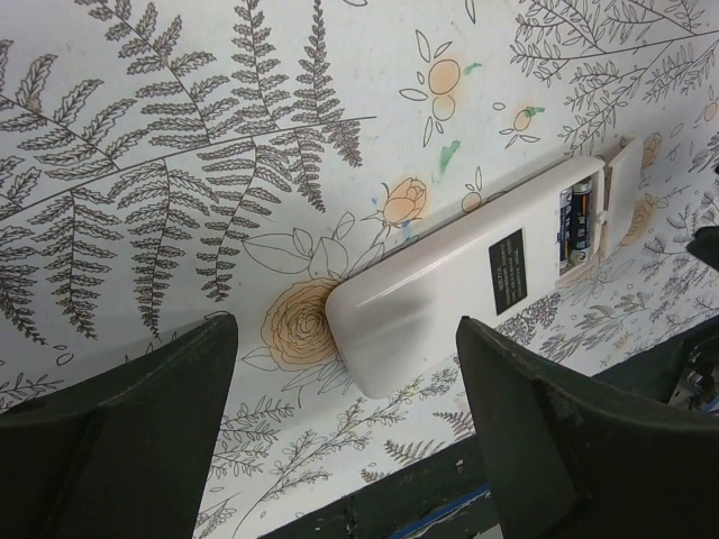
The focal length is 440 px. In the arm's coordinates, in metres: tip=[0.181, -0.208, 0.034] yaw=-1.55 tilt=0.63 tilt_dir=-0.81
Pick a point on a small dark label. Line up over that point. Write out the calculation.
Small dark label: pixel (508, 252)
Where the gripper would land: (339, 319)
Offset right in the picture ≈ 0.069 m
Offset up in the picture ≈ 0.014 m
Picture right, in the arm's axes = (cos(yaw), sin(yaw)) = (cos(-1.55), sin(-1.55)) = (0.021, -1.000)
Picture up, in the arm's axes = (-sin(yaw), cos(yaw)) = (1.000, 0.021)
Move = offset right × picture right + offset up × picture up = 0.069 × (0.021, -1.000) + 0.014 × (1.000, 0.021) = (0.015, -0.069) m
Goal = tip + move = (0.181, -0.208) + (0.015, -0.069) = (0.196, -0.277) m
Distance to move = √(0.015² + (-0.069)²) = 0.071 m
Lined up already (within 0.02 m)? 0.071 ≥ 0.02, so no
